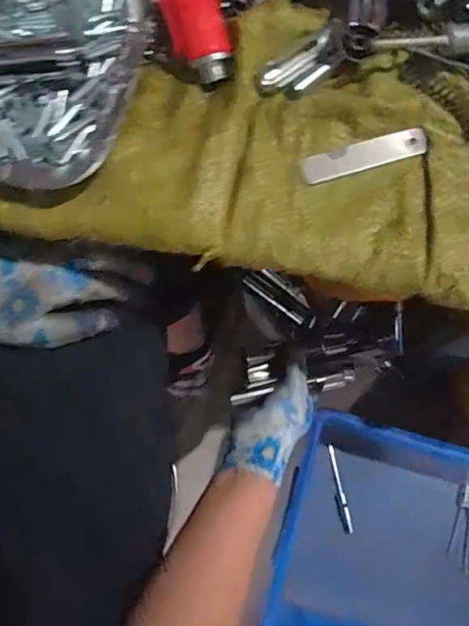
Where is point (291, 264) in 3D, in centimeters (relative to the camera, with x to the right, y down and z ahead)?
(3.7, -3.2, 31.3)

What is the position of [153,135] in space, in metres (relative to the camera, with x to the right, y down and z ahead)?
(-0.052, -0.119, 0.332)

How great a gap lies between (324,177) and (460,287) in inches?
4.41

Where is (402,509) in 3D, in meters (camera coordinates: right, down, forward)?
(0.234, 0.267, 0.678)

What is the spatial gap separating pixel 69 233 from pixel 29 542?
0.221 meters

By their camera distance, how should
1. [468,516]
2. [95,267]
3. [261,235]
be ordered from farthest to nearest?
[468,516], [95,267], [261,235]

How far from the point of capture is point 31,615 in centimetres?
35.8

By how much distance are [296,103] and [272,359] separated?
0.274m

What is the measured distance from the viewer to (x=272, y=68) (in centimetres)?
32.7

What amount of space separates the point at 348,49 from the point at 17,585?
1.391 ft

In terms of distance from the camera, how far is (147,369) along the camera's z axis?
0.505 m

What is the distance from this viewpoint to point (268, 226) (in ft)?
1.017

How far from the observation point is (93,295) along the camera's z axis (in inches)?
15.68

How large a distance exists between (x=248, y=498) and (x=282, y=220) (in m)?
0.254

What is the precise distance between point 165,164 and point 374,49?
0.153 m

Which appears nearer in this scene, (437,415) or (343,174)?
(343,174)

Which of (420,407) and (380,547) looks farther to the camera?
(420,407)

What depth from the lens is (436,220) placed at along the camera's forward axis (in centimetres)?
30.4

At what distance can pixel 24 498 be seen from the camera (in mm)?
385

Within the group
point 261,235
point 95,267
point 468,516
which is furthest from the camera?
point 468,516

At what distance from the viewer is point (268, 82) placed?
0.331 meters

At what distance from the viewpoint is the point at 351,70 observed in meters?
0.338

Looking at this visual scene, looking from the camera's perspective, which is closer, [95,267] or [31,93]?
[31,93]
